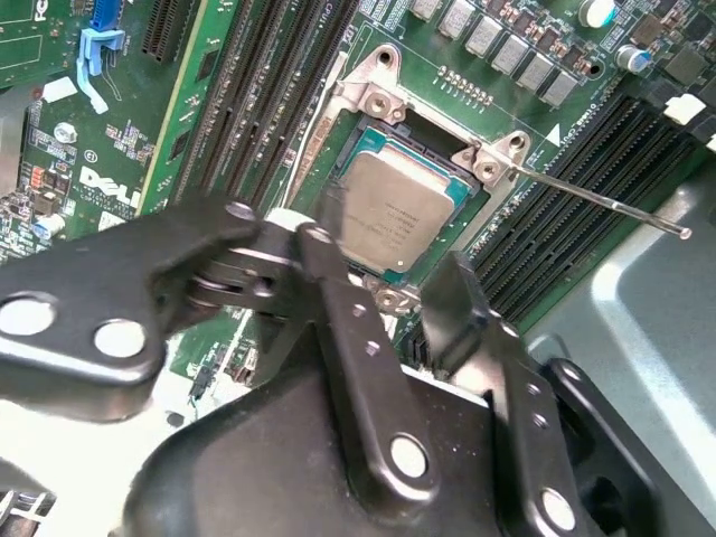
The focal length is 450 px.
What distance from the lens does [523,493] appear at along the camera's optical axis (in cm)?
6.8

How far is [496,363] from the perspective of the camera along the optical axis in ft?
0.331

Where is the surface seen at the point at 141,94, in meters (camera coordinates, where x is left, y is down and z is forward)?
(0.078, -0.061, 0.159)

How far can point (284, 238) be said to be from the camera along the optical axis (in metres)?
0.108

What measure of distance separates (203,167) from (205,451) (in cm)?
13.5

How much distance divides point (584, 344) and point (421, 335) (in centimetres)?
6.9

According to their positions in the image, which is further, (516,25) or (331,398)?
(516,25)

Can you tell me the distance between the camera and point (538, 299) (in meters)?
0.195

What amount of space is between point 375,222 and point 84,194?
121mm

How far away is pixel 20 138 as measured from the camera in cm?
16.8

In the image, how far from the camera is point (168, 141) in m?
0.140

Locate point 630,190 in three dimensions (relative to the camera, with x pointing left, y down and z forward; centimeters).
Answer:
(-10.3, -2.8, 16.6)

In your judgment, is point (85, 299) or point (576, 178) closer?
point (85, 299)

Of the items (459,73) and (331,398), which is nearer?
(331,398)

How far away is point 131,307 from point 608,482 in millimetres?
100

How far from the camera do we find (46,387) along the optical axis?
0.054 metres

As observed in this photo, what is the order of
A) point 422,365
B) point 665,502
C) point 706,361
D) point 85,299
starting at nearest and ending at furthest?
point 85,299 < point 665,502 < point 706,361 < point 422,365

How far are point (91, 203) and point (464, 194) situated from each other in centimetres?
15.3

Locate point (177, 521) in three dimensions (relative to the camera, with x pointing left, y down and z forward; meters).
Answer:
(0.019, 0.027, 0.046)

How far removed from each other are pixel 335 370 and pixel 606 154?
0.450 ft

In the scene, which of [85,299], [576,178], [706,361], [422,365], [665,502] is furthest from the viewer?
[422,365]

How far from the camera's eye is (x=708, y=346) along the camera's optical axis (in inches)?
5.39

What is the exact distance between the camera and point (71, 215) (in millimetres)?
188
